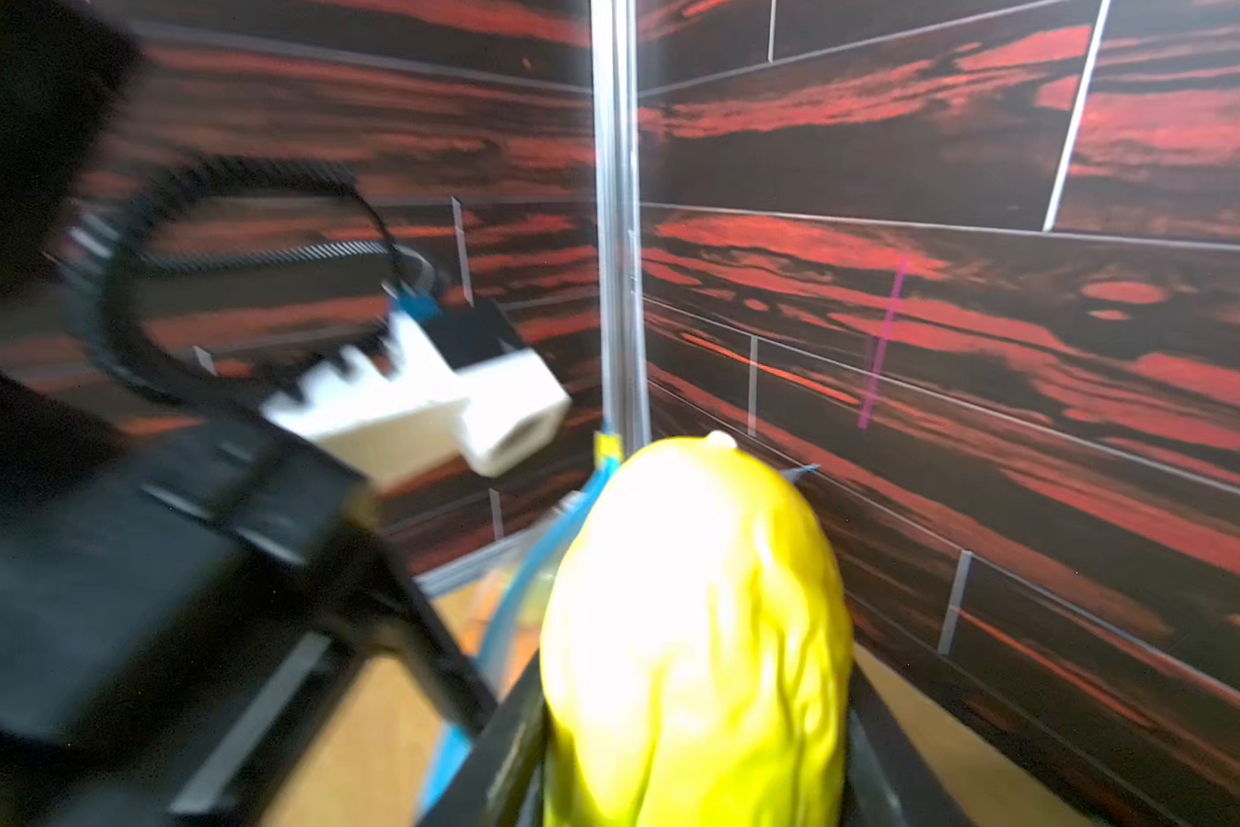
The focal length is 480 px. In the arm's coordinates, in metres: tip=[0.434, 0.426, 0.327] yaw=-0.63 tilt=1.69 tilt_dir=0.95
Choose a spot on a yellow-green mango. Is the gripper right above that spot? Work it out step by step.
Yellow-green mango: pixel (696, 620)
Where the gripper would land: (672, 666)
Gap right in the picture ≈ 0.003 m
Gap up in the picture ≈ -0.019 m (as if seen from straight overhead; perspective puts the point's pixel above the landing spot)
Picture right, in the arm's axes = (cos(yaw), sin(yaw)) = (cos(-0.63), sin(-0.63)) = (0.808, -0.589)
Picture up, in the arm's axes = (-sin(yaw), cos(yaw)) = (0.589, 0.808)
Move = gap right · picture right + gap up · picture up = 0.003 · (0.808, -0.589) + (-0.019) · (0.589, 0.808) = (-0.009, -0.017) m
Goal = tip + move = (0.434, 0.426) + (-0.009, -0.017) = (0.425, 0.409) m
Distance to move = √((-0.009)² + (-0.017)²) = 0.019 m
Lined up (within 0.02 m)? 0.019 < 0.02, so yes
